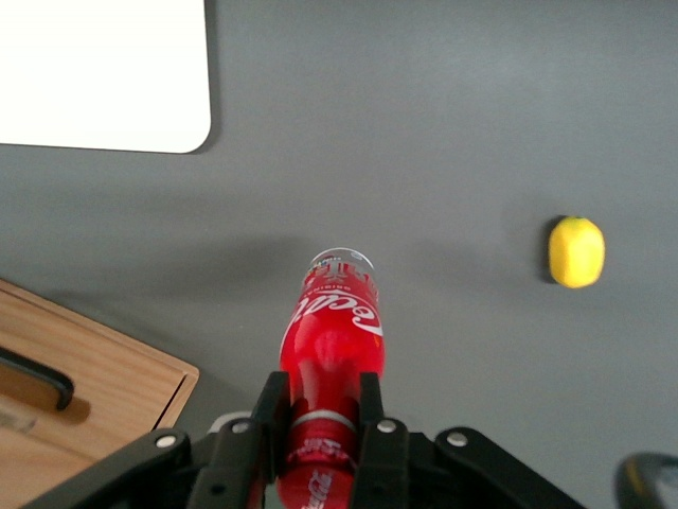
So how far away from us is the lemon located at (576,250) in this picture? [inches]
About 16.7 in.

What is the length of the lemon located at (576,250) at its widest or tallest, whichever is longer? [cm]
About 7.7 cm.

